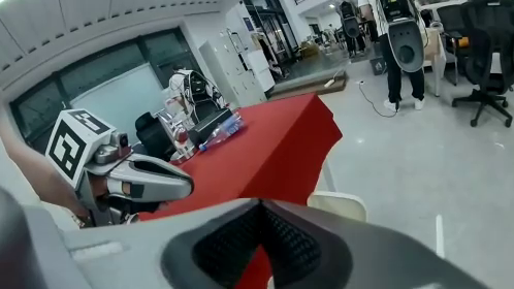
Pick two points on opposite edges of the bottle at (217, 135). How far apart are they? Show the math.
True span ≈ 23.1 cm
Endpoints: (199, 149), (241, 118)
Span in pixels = √((241 − 199)² + (149 − 118)²) = 52 px
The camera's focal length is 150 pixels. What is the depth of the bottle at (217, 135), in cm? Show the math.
Distance from the camera = focal length × true span / span in pixels = 150 × 23.1 / 52 = 66.6 cm
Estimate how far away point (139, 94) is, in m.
2.497
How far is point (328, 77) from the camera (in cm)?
292.2
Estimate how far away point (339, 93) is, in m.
2.519
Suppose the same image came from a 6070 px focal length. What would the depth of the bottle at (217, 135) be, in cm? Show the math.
Distance from the camera = focal length × true span / span in pixels = 6070 × 23.1 / 52 = 2696.5 cm
